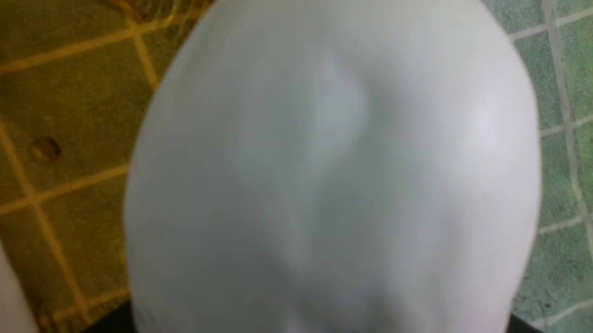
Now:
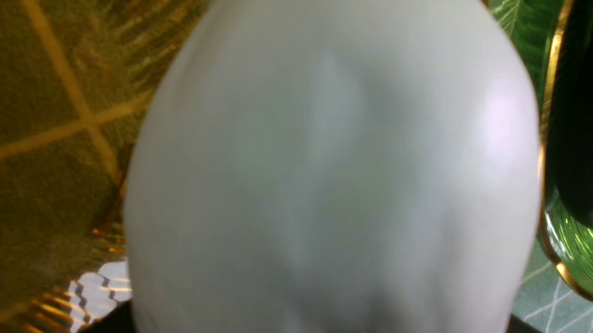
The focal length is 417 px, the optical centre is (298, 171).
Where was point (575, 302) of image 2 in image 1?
out of view
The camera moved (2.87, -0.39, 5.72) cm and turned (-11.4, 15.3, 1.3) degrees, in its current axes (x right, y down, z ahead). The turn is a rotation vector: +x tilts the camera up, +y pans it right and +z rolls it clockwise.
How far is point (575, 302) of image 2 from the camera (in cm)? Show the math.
Match in image 1: out of view, so can't triangulate
Estimated depth ≈ 26.8 cm
